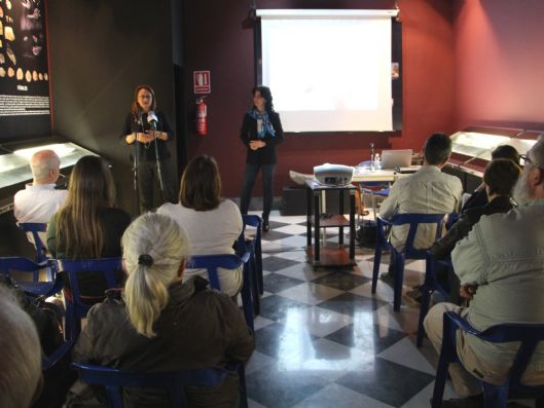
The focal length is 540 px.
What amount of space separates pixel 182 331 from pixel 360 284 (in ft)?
9.28

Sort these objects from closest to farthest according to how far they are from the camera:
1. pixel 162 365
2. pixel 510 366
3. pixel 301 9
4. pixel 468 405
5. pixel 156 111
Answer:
pixel 162 365 → pixel 510 366 → pixel 468 405 → pixel 156 111 → pixel 301 9

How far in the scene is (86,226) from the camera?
2517 millimetres

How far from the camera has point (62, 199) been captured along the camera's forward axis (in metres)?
3.32

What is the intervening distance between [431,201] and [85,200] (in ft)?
7.12

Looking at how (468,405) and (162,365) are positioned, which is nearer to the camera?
(162,365)

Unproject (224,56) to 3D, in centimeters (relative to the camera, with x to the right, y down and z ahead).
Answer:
(-62, -195, 716)

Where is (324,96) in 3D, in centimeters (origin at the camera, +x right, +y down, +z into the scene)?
(71, -145, 732)

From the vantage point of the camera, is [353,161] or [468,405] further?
[353,161]

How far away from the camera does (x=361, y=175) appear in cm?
520

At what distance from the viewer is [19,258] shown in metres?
2.45

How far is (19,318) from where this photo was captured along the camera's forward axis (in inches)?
30.0

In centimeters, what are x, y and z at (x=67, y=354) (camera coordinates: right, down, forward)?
(-66, 48, 176)

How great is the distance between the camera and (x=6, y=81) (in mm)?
5023

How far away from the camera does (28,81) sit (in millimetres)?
5598

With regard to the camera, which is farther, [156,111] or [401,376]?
[156,111]

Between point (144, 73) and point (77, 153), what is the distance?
1.22m

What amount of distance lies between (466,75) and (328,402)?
5.76 m

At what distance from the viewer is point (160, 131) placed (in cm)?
567

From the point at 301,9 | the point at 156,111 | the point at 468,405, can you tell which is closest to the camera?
the point at 468,405

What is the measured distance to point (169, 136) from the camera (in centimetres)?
569

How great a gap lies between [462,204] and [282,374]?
1.83m

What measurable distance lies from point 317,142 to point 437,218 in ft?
13.7
